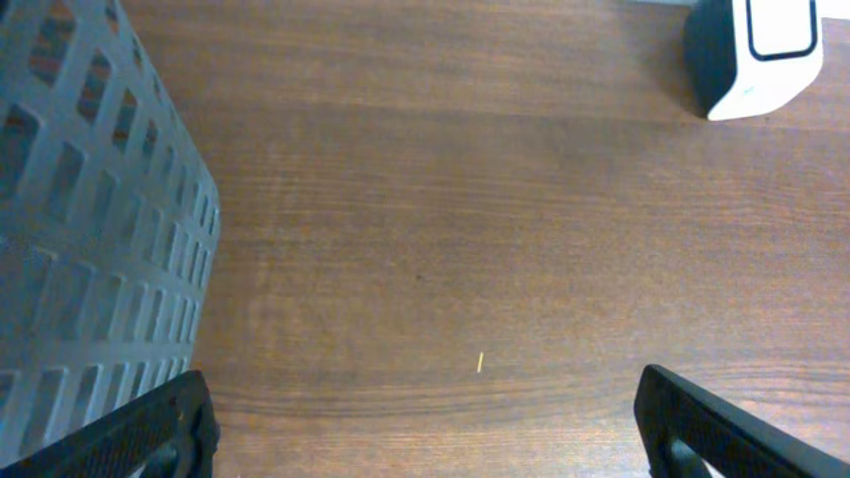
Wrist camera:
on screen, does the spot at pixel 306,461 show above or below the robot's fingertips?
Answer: Below
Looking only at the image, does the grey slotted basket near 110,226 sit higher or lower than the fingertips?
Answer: Higher
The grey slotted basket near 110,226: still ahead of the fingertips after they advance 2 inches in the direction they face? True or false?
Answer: True
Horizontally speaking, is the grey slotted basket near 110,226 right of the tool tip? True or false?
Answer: False
